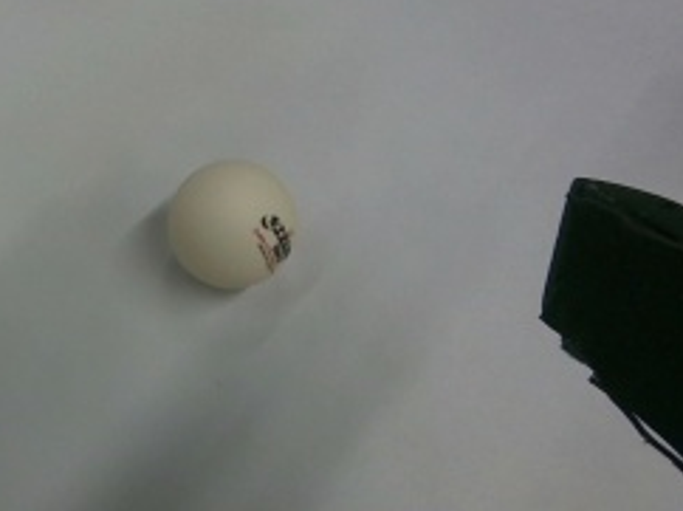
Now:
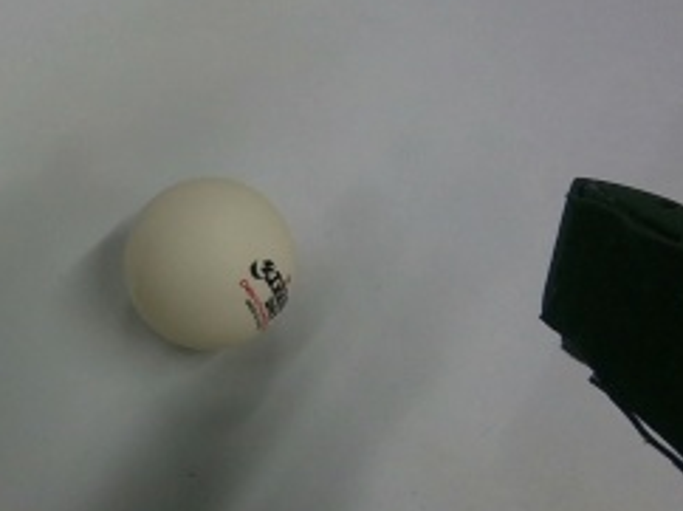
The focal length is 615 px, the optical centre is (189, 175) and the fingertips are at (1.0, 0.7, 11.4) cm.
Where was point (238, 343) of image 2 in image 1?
[252, 280]
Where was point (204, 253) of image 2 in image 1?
[224, 210]
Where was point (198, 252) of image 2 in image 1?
[220, 210]
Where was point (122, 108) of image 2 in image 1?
[162, 115]
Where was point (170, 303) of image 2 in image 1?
[201, 249]
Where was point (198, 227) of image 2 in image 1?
[220, 192]
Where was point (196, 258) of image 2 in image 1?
[218, 214]
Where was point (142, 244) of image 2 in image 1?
[179, 212]
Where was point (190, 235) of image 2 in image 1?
[213, 199]
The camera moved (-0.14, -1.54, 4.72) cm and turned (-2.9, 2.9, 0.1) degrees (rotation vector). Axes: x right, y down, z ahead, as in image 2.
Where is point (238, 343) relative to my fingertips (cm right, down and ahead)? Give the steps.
Match in image 1: (252, 280)
Lens distortion: small
Without the rotation = (252, 280) rotated by (2.9, -2.9, -0.1) degrees = (220, 248)
Disparity in y = 248 - 343 = -95 px
Pixels from centre = 248 - 175 = 73 px
Depth = (focal length * move down - pixels from centre * move ahead) / disparity = (615 * (-1.54) - 73 * 4.72) / (-95) = (-947.1 - 344.56) / (-95) = -1291.66 / (-95) = 13.6 cm
Right of the camera = (x - centre x) * depth / focal length = (238 - 189) * 13.6 / 615 = 1.1 cm
Down from the camera = (y - centre y) * depth / focal length = (343 - 175) * 13.6 / 615 = 3.7 cm
From the fingertips = (right, down, depth) - fingertips = (1.1, 3.7, 13.6) - (1.0, 0.7, 11.4) = (0.1, 3.0, 2.2) cm
Is that point where the fingertips would close? no
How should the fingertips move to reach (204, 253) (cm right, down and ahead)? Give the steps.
Match in image 1: (224, 210)
Lens distortion: small
Without the rotation = (224, 210) rotated by (2.9, -2.9, -0.1) degrees = (193, 179)
Disparity in y = 179 - 253 = -74 px
Pixels from centre = 179 - 175 = 4 px
Depth = (focal length * move down - pixels from centre * move ahead) / disparity = (615 * (-1.54) - 4 * 4.72) / (-74) = (-947.1 - 18.88) / (-74) = -965.98 / (-74) = 13.1 cm
Right of the camera = (x - centre x) * depth / focal length = (204 - 189) * 13.1 / 615 = 0.3 cm
Down from the camera = (y - centre y) * depth / focal length = (253 - 175) * 13.1 / 615 = 1.7 cm
From the fingertips = (right, down, depth) - fingertips = (0.3, 1.7, 13.1) - (1.0, 0.7, 11.4) = (-0.7, 1.0, 1.7) cm
Is that point where the fingertips would close? maybe
